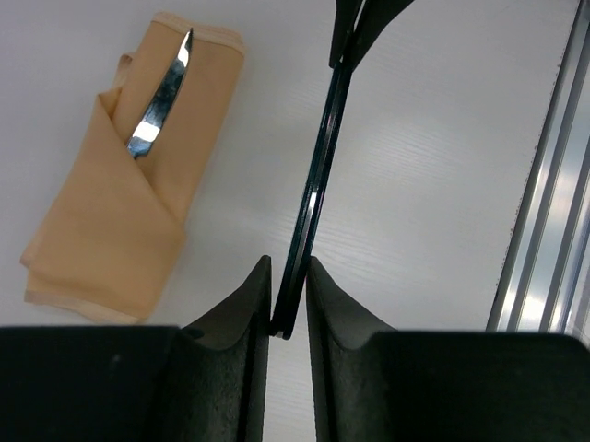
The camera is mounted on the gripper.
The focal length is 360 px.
the peach case width: 92 mm
the peach case length estimate: 247 mm
less depth (the aluminium rail vs the peach case): The peach case
the fork distance to camera: 141 mm
